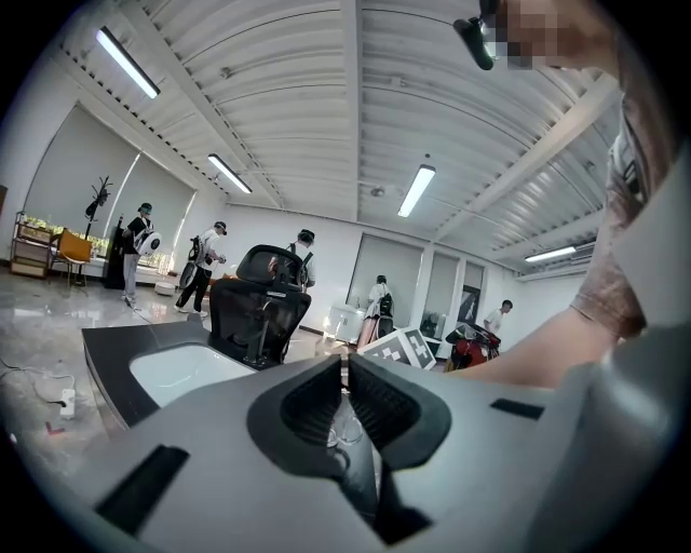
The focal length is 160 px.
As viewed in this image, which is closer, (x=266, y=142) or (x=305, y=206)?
(x=266, y=142)

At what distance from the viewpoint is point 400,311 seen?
3.666 metres

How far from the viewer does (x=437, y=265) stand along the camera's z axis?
369.6cm

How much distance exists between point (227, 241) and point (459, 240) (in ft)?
19.041

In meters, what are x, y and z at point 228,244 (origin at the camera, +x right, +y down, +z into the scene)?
(-3.082, -0.824, 3.710)

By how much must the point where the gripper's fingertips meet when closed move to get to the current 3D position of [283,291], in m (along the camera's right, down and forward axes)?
(-0.289, 0.015, 0.597)

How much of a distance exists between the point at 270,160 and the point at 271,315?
279.4 centimetres

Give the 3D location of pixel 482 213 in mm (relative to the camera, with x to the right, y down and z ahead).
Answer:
(2323, -1069, 2199)

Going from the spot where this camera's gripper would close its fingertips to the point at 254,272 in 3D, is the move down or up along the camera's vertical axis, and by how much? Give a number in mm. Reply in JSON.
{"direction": "up", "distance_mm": 68}

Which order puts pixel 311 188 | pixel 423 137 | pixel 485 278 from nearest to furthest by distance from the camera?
1. pixel 423 137
2. pixel 311 188
3. pixel 485 278

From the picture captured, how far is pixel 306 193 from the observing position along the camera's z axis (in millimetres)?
3187

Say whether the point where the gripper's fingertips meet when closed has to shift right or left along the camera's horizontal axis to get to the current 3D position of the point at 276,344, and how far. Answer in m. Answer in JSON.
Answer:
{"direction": "left", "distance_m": 0.393}

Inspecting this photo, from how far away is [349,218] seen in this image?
11.872 feet

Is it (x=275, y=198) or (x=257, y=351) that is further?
(x=275, y=198)

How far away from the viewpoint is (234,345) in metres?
0.554

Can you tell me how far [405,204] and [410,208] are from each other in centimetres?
12.5

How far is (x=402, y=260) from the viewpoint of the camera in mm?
3738

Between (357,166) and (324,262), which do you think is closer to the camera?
(357,166)

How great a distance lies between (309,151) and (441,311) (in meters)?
4.246

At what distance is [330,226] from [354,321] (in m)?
2.263

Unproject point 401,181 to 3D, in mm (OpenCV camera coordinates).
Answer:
(843, -1432, 2209)

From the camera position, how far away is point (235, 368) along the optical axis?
42.4cm

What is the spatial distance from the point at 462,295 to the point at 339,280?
318.0 centimetres

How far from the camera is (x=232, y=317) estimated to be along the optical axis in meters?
0.603

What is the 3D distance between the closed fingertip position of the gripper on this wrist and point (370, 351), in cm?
10.2

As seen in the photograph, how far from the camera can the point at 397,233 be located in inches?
147.91

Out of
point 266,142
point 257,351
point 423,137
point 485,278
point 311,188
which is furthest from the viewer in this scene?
point 485,278
